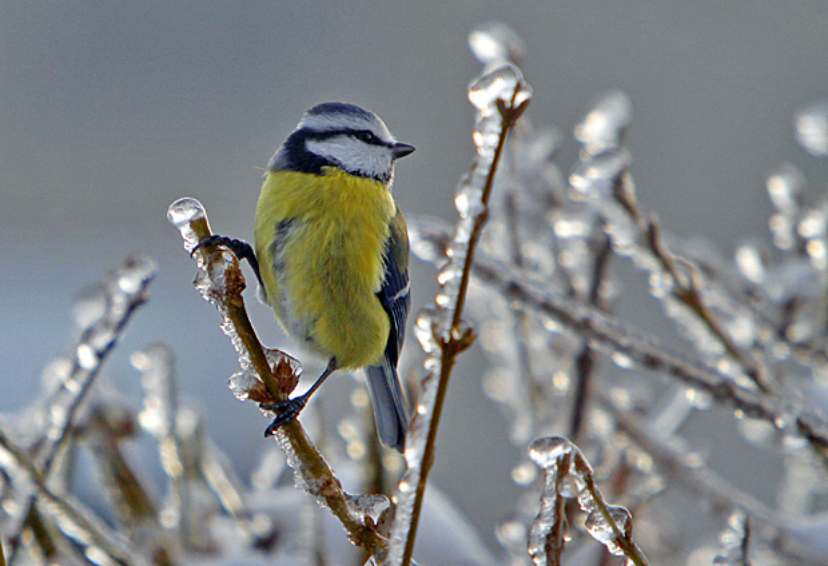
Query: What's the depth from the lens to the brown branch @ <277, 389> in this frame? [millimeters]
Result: 336 mm
